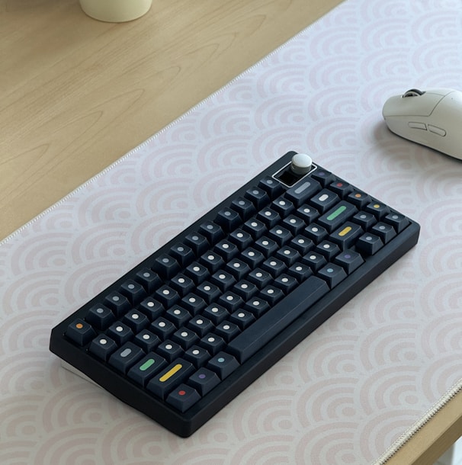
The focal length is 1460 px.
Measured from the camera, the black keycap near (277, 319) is 121.4 centimeters away.
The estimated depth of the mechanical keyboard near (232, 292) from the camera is 123.2 centimeters.
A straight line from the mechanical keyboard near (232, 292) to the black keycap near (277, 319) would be 4.6 centimeters long.
